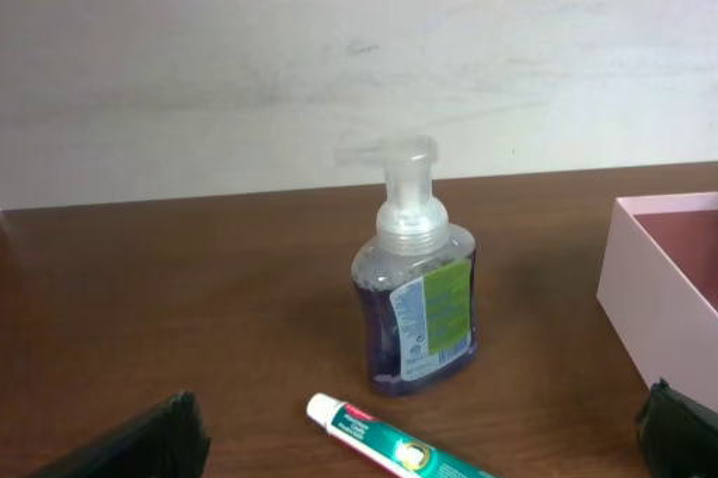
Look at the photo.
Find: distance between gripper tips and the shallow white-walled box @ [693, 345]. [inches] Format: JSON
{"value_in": 8.2}
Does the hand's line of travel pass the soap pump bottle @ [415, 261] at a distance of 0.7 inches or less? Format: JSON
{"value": false}
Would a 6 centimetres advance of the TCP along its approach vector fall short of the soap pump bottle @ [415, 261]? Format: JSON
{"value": true}
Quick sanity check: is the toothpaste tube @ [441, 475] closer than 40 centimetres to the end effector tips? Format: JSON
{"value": true}
